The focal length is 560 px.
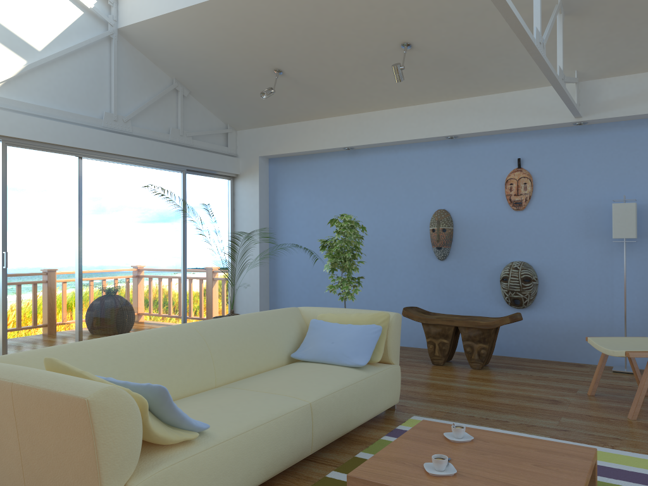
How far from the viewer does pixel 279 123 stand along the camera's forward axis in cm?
668

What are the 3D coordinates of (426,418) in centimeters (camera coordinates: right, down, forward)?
(64, 110, 350)

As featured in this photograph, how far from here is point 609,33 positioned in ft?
14.5

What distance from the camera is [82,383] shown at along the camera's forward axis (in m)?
1.84

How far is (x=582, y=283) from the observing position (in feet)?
17.0

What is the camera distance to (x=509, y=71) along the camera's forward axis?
16.6 feet

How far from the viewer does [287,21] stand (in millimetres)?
4971

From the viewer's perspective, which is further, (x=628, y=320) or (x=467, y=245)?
(x=467, y=245)

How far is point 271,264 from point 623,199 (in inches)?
156

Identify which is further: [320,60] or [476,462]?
[320,60]

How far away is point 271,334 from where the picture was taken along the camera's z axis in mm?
3595

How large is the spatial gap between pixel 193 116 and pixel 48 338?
2.93 meters

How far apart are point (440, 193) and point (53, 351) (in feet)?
14.1

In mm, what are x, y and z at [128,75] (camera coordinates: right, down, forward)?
(-1991, -1701, 5705)

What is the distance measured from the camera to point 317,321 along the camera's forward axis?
3800mm

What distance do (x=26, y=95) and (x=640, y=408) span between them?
522 centimetres

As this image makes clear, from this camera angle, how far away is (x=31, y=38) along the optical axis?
4833mm

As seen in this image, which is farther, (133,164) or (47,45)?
(133,164)

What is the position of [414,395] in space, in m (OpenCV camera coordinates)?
(0.66, 1.11, 4.11)

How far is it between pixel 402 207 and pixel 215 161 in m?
2.28

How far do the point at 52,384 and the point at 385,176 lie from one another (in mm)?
4787

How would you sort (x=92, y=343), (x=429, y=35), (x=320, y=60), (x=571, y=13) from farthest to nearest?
1. (x=320, y=60)
2. (x=429, y=35)
3. (x=571, y=13)
4. (x=92, y=343)

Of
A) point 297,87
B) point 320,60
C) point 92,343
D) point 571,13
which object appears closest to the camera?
point 92,343
